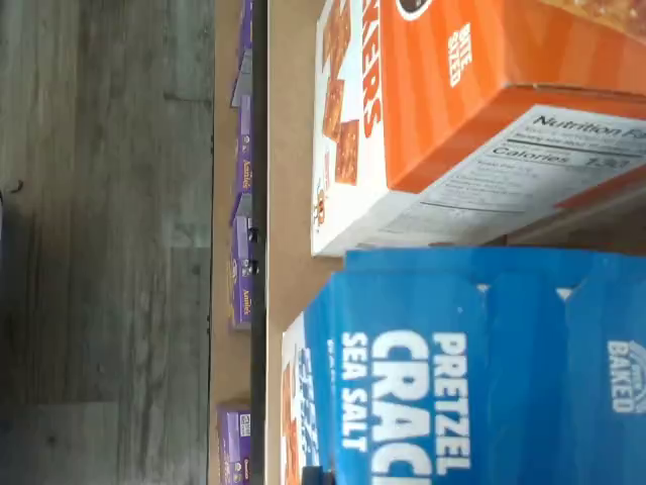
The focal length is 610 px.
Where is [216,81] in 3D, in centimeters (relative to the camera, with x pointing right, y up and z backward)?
(-19.5, 29.1, -103.3)

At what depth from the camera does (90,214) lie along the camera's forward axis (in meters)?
1.001

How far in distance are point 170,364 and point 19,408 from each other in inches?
8.89

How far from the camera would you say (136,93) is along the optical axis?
3.469ft

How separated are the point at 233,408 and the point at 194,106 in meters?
0.548

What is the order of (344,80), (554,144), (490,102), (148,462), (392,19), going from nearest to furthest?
(490,102)
(554,144)
(392,19)
(344,80)
(148,462)

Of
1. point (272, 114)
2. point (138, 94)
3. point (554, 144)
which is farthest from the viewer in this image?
point (138, 94)

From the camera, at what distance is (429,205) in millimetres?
222

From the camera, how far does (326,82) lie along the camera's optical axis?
0.309m

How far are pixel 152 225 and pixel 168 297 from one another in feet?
0.405

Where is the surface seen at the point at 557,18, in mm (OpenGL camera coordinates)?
(50, 52, -136)

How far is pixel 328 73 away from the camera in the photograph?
30.4 cm

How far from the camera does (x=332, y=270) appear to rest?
0.333 metres

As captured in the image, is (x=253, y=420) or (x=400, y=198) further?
(x=253, y=420)

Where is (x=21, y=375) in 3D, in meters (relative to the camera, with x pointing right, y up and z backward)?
(-0.473, -0.186, -0.935)

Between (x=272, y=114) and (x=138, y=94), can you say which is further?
(x=138, y=94)

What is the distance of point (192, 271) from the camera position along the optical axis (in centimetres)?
102.1

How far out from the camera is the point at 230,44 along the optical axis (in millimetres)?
1045

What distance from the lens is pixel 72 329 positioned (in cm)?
96.3

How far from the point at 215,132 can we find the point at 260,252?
69.9cm

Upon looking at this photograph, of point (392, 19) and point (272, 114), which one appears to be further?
point (272, 114)

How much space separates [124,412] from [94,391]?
0.057 m

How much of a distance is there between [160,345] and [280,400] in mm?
725
